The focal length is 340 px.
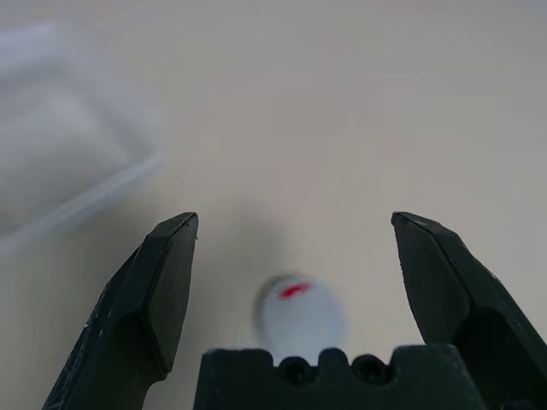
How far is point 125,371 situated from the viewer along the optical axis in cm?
7.5

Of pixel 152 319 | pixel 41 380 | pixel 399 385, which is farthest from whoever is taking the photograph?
pixel 41 380

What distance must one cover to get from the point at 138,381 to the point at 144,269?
2.7cm

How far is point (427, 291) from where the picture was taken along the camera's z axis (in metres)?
0.09

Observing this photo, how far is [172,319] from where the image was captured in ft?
0.31

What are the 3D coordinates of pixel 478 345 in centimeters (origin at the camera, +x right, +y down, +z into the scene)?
(4.8, 3.2, 7.7)

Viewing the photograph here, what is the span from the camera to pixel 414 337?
0.651 feet

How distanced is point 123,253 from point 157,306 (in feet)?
0.39

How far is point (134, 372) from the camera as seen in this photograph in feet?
0.26

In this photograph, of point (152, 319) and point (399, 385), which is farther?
point (152, 319)

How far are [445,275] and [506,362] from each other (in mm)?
22

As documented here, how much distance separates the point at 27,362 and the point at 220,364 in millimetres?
145

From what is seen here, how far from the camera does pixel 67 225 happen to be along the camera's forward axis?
7.47 inches

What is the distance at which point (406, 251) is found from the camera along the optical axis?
0.362ft

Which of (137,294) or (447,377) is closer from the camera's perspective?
(447,377)

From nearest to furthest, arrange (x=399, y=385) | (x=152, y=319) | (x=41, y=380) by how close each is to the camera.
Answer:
(x=399, y=385)
(x=152, y=319)
(x=41, y=380)

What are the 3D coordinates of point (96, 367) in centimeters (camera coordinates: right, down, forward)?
(-3.3, 3.2, 6.5)

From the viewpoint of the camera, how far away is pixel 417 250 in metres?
0.10

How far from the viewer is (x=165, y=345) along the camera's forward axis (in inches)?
3.43

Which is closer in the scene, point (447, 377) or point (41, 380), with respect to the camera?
point (447, 377)

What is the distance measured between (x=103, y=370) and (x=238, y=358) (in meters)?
0.03

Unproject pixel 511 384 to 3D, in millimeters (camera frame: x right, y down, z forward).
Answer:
(49, 37, 68)

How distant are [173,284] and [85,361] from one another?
0.03m
